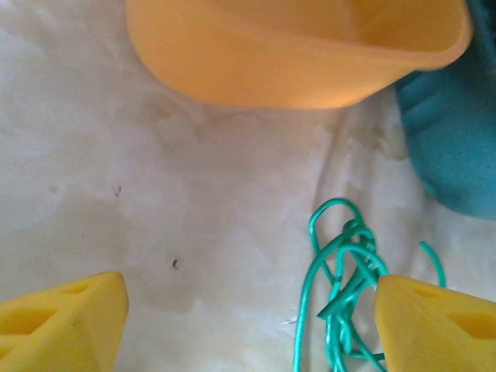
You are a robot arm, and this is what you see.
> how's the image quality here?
it's a bit soft and grainy, with fairly bright light on the pale surface.
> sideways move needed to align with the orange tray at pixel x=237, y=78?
0.5 cm left or so.
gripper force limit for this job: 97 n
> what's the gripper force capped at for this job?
97 n
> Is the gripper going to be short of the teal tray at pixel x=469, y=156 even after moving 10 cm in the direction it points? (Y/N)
N.
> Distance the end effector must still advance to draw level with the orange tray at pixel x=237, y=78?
Close to 6.5 cm.
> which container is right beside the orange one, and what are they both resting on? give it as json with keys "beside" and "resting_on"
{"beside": "teal container", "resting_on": "pale surface"}
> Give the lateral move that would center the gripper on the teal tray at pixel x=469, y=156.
Around 10.4 cm right.
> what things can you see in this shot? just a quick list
orange container, teal container, green cord, yellow gripper fingers
